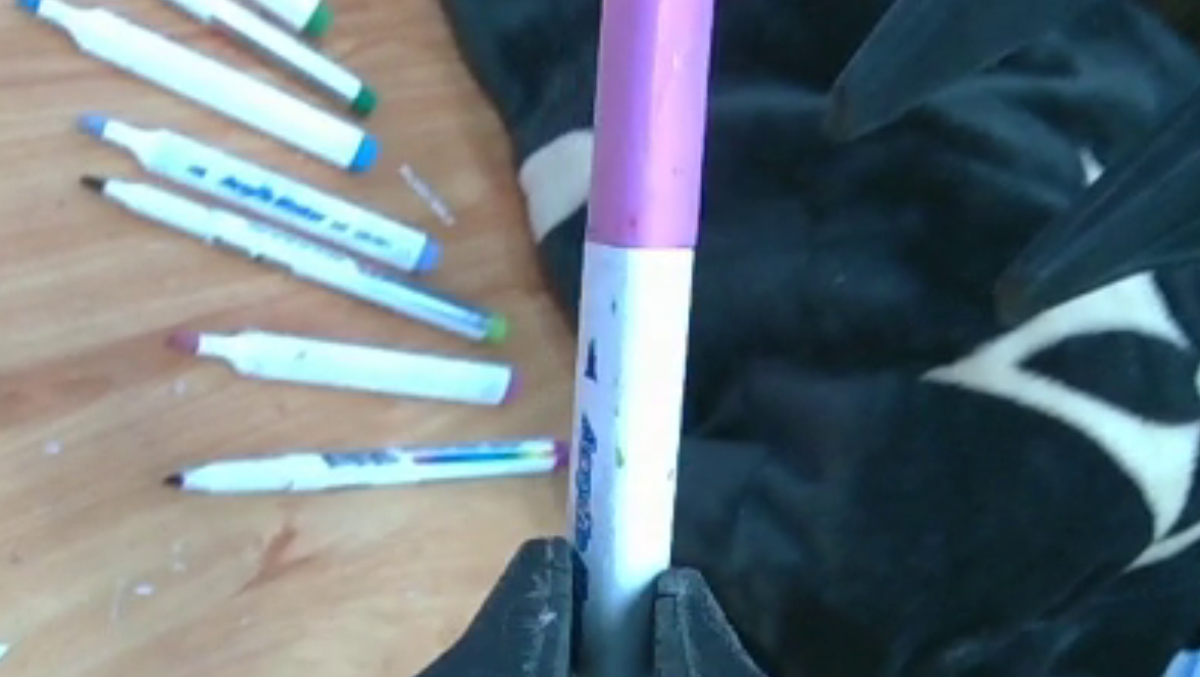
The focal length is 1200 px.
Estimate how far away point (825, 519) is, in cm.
33.2
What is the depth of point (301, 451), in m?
0.33
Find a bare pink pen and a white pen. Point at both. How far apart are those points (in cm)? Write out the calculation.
Bare pink pen: pixel (653, 59), depth ≈ 12.6 cm
White pen: pixel (206, 222), depth ≈ 33.7 cm
Difference in the image plane ≈ 12.2 cm
Depth difference = 33.7 - 12.6 = 21.1 cm
Total distance = √(difference in the image plane² + depth difference²) = √(12.2² + 21.1²) = 24.4 cm
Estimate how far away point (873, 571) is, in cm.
32.9
